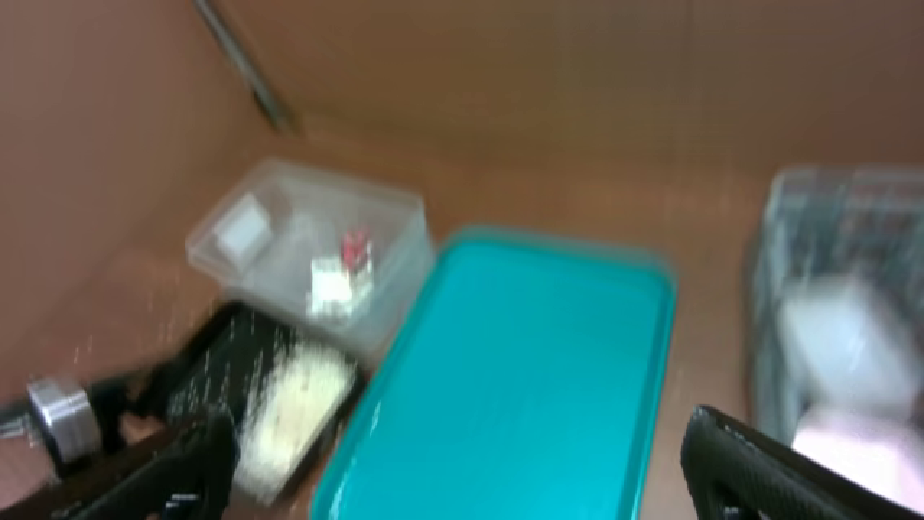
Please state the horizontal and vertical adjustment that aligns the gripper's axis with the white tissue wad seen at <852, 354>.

315 millimetres right, 154 millimetres down

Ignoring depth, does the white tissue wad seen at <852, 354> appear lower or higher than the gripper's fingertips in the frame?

higher

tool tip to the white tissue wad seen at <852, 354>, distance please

423 millimetres

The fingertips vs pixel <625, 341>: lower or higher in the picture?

lower

